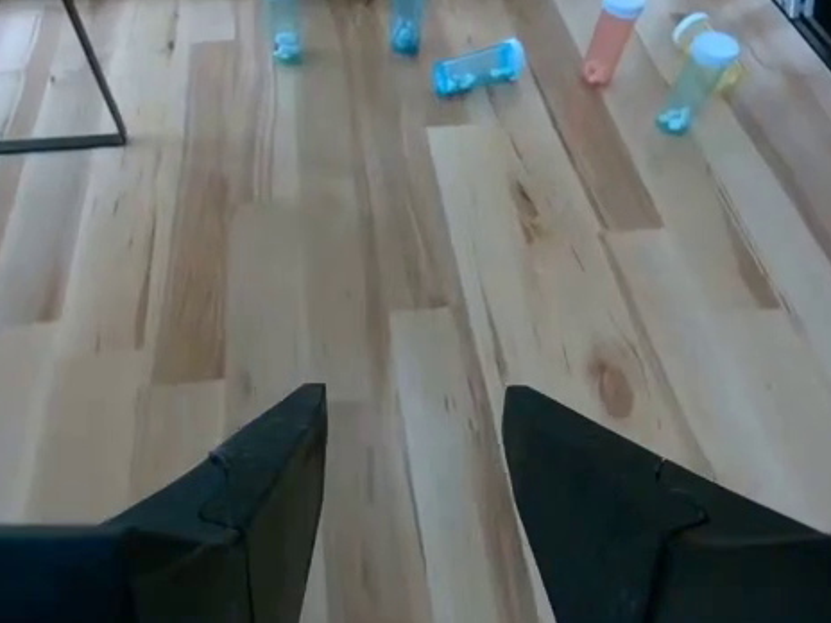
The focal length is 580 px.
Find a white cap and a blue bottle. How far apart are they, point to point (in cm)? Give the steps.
White cap: at (713, 47), depth ≈ 34.6 cm
Blue bottle: at (495, 65), depth ≈ 41.2 cm
Difference across the image ≈ 11.9 cm
Depth difference = 41.2 - 34.6 = 6.6 cm
Distance = √(difference across the image² + depth difference²) = √(11.9² + 6.6²) = 13.6 cm
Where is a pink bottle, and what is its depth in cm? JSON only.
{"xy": [602, 59], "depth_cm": 40.5}
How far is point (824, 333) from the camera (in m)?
0.312
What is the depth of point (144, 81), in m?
0.416
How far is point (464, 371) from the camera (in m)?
0.298
